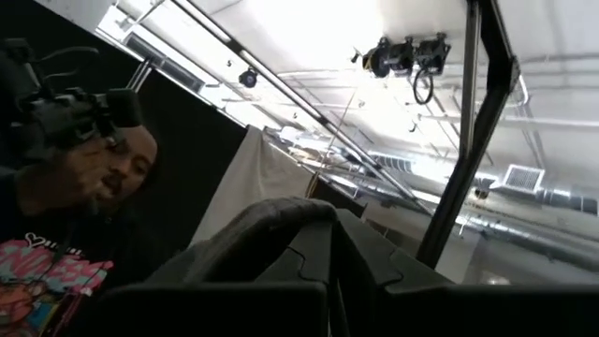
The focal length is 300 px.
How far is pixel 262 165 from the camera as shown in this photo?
2443 millimetres

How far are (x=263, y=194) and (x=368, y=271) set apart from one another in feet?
7.96

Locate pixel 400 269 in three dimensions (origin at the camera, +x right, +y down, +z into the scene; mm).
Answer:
(21, 21, 63)

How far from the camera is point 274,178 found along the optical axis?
2.55m

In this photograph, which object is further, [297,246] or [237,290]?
[297,246]

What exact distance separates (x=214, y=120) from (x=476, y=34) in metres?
1.84

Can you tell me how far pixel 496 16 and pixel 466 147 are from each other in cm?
27.8

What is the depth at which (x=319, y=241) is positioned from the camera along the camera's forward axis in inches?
3.04

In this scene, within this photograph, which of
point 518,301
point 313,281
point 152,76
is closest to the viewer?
point 518,301

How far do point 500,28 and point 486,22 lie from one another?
1.25 inches

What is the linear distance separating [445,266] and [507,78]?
4.72m

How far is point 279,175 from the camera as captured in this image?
2596 millimetres

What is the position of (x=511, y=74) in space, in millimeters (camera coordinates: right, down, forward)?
(466, -212, 658)

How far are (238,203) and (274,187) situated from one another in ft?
1.29

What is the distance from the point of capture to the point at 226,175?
218.9cm

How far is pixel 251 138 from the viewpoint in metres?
2.35

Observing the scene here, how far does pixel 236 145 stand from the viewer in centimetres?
226.8

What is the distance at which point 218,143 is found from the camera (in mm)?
2158

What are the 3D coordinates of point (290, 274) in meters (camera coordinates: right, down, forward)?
(-0.002, 0.021, 0.061)

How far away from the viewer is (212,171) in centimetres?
212.7

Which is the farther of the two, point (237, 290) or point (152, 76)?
point (152, 76)

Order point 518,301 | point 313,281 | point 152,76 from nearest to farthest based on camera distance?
1. point 518,301
2. point 313,281
3. point 152,76

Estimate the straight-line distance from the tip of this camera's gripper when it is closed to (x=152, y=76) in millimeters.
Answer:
2068

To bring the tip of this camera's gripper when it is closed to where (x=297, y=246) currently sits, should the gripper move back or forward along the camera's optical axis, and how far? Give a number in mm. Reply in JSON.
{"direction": "back", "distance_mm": 35}

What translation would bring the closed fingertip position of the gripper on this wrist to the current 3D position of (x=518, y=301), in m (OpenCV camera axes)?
(0.014, -0.004, -0.076)
